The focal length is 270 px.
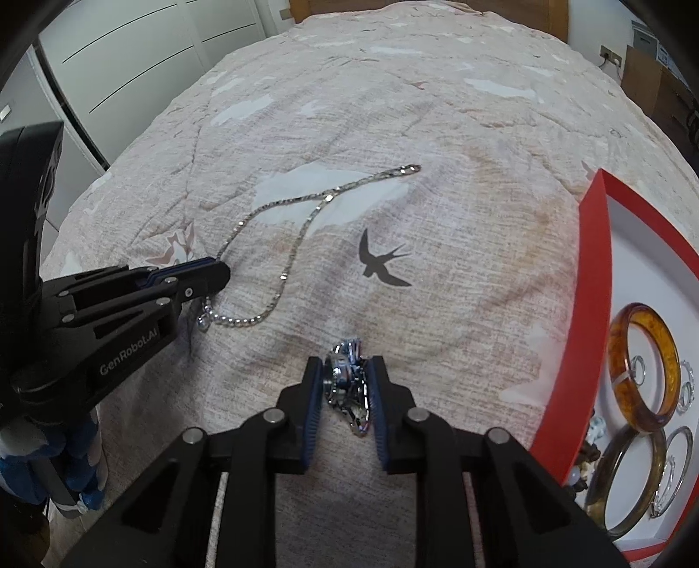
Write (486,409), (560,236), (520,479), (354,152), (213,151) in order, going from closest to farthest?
(520,479), (486,409), (560,236), (354,152), (213,151)

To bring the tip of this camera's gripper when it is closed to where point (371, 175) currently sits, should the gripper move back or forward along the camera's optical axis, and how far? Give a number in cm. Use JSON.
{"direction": "forward", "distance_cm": 3.5}

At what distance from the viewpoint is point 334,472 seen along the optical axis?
9.6 cm

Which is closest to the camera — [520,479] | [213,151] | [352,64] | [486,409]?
[520,479]

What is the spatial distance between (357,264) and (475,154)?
0.13 m

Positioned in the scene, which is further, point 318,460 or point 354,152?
point 354,152

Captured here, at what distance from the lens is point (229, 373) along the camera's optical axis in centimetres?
12.1

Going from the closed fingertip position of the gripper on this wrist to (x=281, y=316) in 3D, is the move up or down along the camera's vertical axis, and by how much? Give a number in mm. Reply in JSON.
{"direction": "up", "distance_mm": 26}

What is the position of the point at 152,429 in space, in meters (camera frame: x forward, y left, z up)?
(0.119, 0.121, -0.085)

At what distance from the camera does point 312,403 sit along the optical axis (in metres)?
0.09

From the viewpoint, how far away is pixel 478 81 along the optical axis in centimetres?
25.6

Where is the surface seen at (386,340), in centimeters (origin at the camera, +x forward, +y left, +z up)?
(11.6, -1.8, -2.0)

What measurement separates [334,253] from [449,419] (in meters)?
0.10

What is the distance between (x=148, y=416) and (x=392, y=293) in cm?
16.5

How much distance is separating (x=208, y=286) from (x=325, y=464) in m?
0.11

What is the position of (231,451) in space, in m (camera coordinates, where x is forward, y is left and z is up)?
(0.064, 0.034, -0.046)

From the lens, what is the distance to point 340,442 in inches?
3.98

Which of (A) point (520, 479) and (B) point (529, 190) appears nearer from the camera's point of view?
(A) point (520, 479)

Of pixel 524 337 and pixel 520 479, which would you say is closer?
pixel 520 479

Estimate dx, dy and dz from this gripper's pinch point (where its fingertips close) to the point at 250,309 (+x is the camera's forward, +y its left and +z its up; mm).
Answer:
(5, 51, 29)

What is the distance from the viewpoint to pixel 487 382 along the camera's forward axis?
99 mm

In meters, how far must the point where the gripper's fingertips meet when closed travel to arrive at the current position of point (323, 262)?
0.06

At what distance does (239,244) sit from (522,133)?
261 millimetres

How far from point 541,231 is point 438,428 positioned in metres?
0.13

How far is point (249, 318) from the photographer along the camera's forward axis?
5.19 inches

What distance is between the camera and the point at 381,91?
24.5cm

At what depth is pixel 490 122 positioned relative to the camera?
7.59 inches
